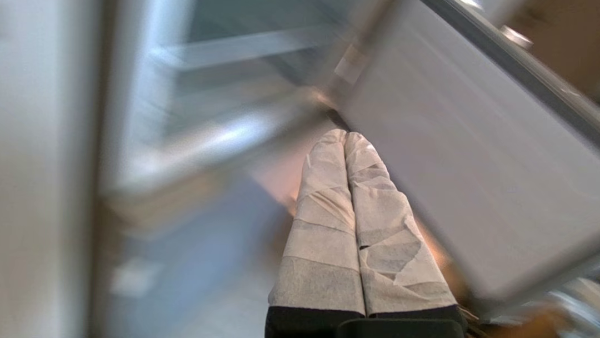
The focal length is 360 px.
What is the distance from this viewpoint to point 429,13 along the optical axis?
2.225 feet

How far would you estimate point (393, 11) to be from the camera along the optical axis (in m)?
0.724

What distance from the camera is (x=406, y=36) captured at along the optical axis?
2.352ft

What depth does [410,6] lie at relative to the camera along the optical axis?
696 mm

